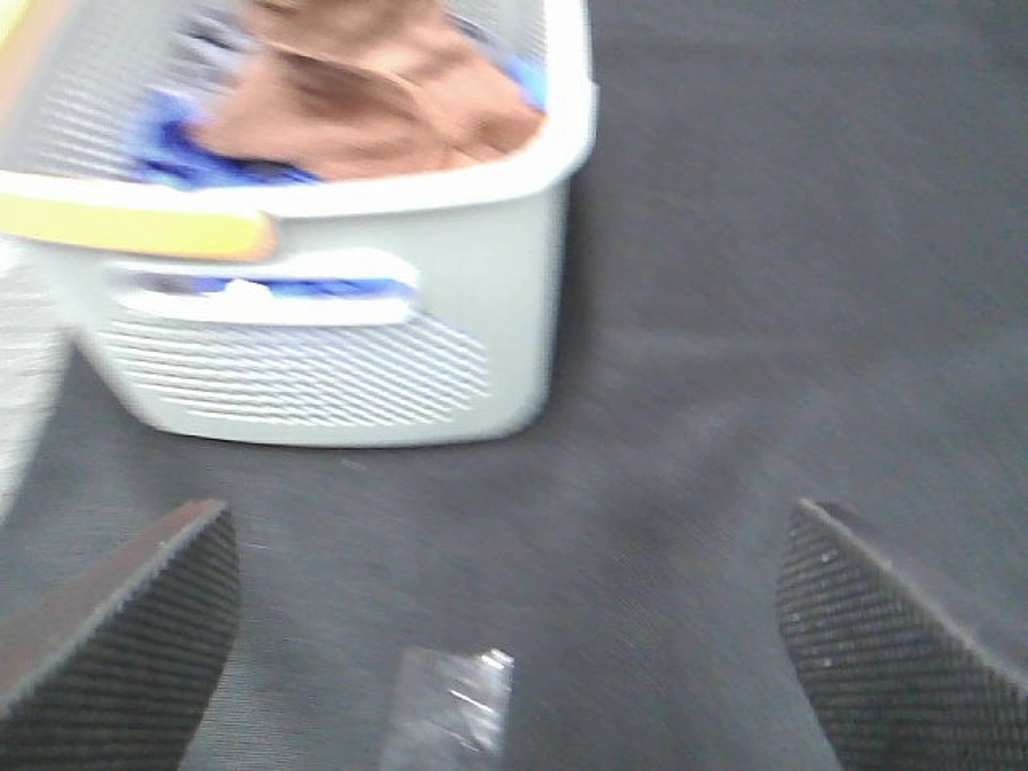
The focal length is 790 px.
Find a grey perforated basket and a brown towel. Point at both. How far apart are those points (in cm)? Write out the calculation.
Grey perforated basket: pixel (322, 322), depth ≈ 33.2 cm
Brown towel: pixel (379, 89), depth ≈ 47.1 cm
Gap in the image plane ≈ 14.3 cm
Depth gap = 47.1 - 33.2 = 13.9 cm
Total distance = sqrt(gap in the image plane^2 + depth gap^2) = sqrt(14.3^2 + 13.9^2) = 19.9 cm
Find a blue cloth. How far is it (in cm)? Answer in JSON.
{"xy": [159, 135], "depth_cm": 49.4}
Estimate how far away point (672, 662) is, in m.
0.374
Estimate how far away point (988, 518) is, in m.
0.419
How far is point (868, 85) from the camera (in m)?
0.652
